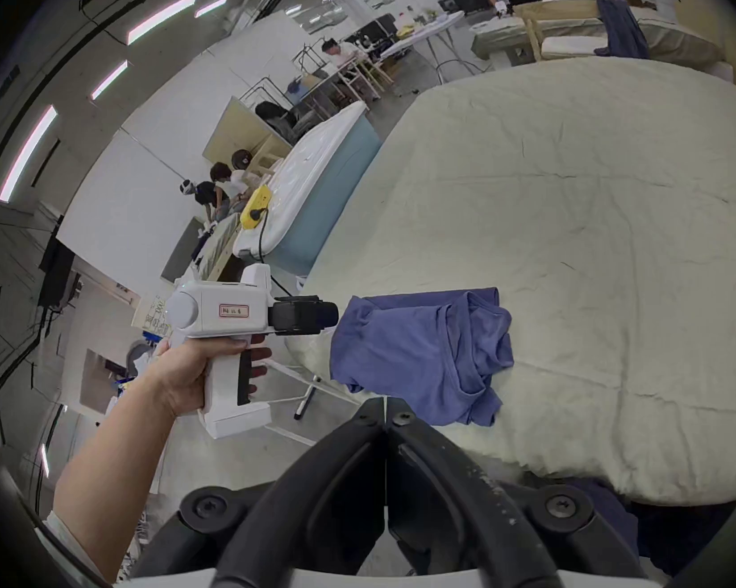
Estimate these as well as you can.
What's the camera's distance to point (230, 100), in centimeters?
Around 211.3 centimeters.
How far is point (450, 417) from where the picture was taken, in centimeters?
The depth is 28.3 centimeters.
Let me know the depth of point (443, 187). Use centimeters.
Roughly 49.7 centimeters.
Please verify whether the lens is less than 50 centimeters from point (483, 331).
Yes
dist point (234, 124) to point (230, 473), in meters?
That's roughly 3.679 meters.
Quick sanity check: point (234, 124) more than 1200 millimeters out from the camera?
Yes
